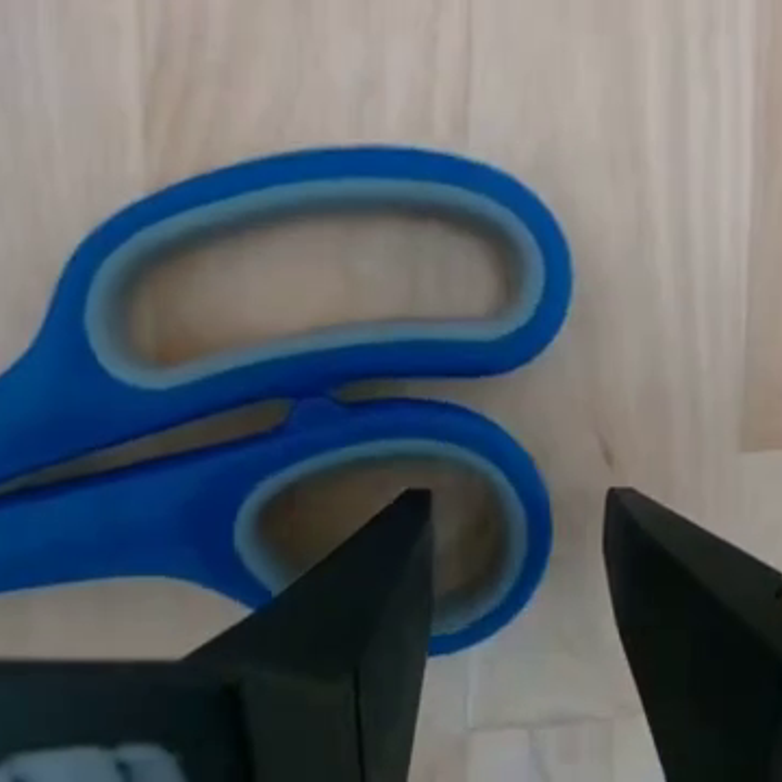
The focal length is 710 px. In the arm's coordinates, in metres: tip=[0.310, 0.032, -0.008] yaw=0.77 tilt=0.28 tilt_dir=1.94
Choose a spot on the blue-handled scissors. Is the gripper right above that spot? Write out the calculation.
Blue-handled scissors: pixel (164, 400)
Going straight down, the gripper lands at: (517, 512)
Gap right in the image ≈ -0.050 m
Gap up in the image ≈ 0.018 m
Image right, in the arm's axes = (cos(yaw), sin(yaw)) = (cos(0.77), sin(0.77)) = (0.718, 0.696)
Image up, in the arm's axes = (-sin(yaw), cos(yaw)) = (-0.696, 0.718)
Move = gap right × image right + gap up × image up = -0.050 × (0.718, 0.696) + 0.018 × (-0.696, 0.718) = (-0.048, -0.022) m
New position = tip + move = (0.310, 0.032) + (-0.048, -0.022) = (0.262, 0.010) m
Distance to move = √((-0.048)² + (-0.022)²) = 0.053 m
Lined up (within 0.02 m)? 0.053 ≥ 0.02, so no
